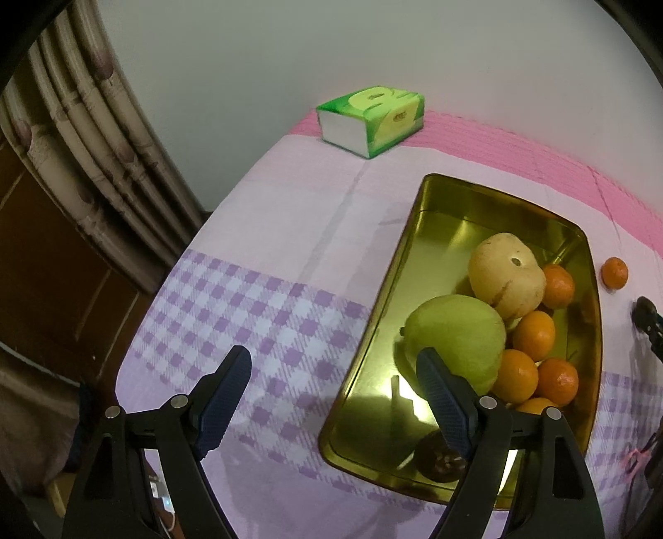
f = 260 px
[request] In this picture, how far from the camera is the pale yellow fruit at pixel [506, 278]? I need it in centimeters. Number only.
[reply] 14.0
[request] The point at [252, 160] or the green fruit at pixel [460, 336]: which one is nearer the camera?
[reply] green fruit at pixel [460, 336]
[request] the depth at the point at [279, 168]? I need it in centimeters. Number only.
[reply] 31.6
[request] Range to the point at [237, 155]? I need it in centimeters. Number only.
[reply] 64.0
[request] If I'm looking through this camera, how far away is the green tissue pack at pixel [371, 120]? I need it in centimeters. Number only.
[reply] 25.5
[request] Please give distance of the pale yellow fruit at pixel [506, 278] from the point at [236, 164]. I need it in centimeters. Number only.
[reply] 75.4
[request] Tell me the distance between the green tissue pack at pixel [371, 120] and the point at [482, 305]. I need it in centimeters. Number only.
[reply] 24.3
